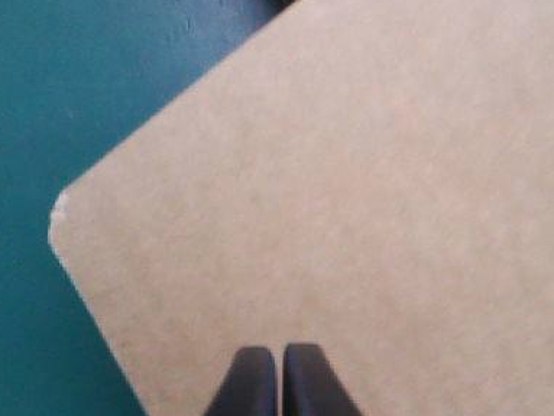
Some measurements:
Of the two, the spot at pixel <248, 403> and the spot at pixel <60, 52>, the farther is the spot at pixel <60, 52>.
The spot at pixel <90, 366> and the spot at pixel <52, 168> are 7.9 centimetres apart.
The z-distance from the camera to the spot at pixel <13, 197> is 27.7 centimetres.
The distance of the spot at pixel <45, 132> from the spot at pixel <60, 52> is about 3.1 centimetres.
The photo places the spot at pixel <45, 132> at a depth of 27.5 centimetres.
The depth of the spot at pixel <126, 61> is 27.1 centimetres.
